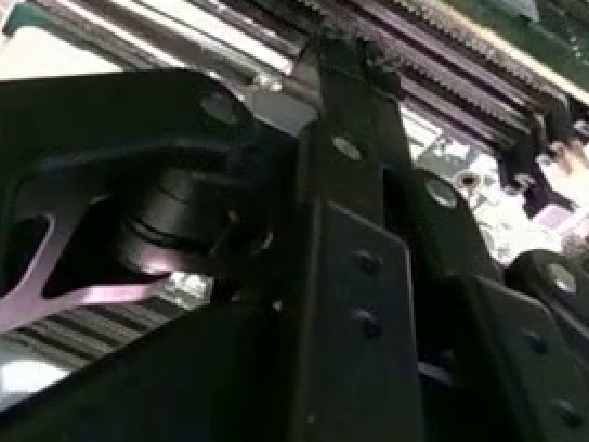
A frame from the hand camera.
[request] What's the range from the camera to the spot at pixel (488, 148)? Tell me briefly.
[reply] Along the camera's viewing axis, the spot at pixel (488, 148) is 17.6 cm out.
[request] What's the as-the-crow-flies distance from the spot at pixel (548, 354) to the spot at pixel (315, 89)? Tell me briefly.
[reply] The distance from the spot at pixel (548, 354) to the spot at pixel (315, 89) is 6.1 cm.
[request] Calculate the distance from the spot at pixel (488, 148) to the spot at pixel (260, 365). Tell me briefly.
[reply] Going straight from the spot at pixel (488, 148) to the spot at pixel (260, 365) covers 10.7 cm.
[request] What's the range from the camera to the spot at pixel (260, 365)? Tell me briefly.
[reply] Along the camera's viewing axis, the spot at pixel (260, 365) is 8.2 cm out.
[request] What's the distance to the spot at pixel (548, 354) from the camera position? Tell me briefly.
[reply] Relative to the camera, the spot at pixel (548, 354) sits at a depth of 9.3 cm.
